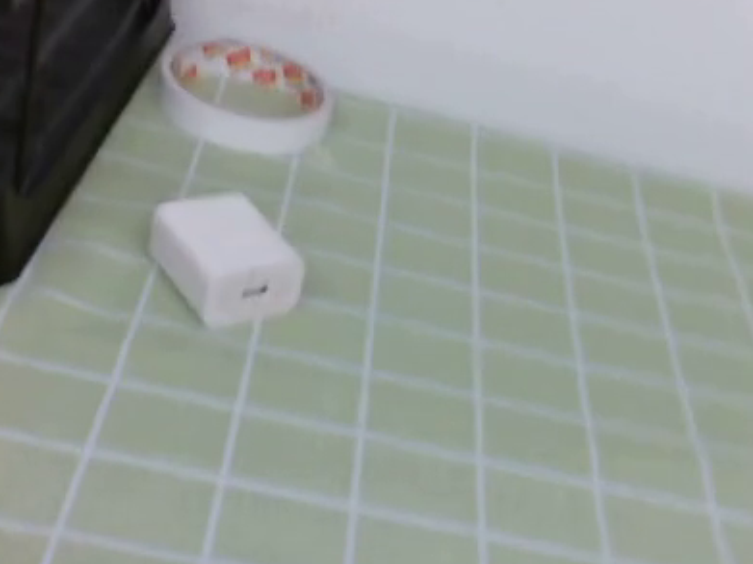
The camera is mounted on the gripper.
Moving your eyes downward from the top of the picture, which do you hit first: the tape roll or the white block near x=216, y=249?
the tape roll
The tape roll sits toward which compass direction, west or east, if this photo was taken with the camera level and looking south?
east
